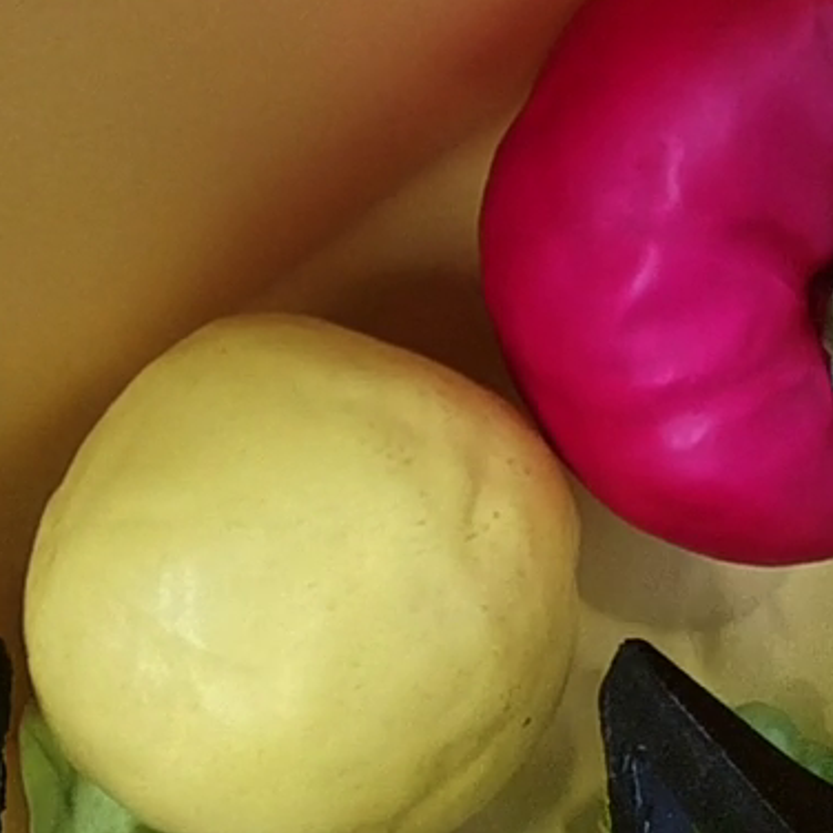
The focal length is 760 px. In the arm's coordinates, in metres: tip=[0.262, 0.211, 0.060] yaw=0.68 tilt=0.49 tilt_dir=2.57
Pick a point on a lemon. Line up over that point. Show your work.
Lemon: pixel (306, 572)
Spot straight below the gripper: (308, 690)
Error right in the image: about 0.004 m
Error up in the image: about 0.025 m
Image right, in the arm's axes = (cos(yaw), sin(yaw)) = (cos(0.68), sin(0.68)) = (0.778, 0.629)
Image up, in the arm's axes = (-sin(yaw), cos(yaw)) = (-0.629, 0.778)
Move = error right * image right + error up * image up = 0.004 * (0.778, 0.629) + 0.025 * (-0.629, 0.778) = (-0.013, 0.022) m
Target = tip + move = (0.262, 0.211) + (-0.013, 0.022) = (0.249, 0.233) m
Distance to move = sqrt((-0.013)^2 + 0.022^2) = 0.026 m
Already lined up (within 0.02 m)? 0.026 >= 0.02, so no
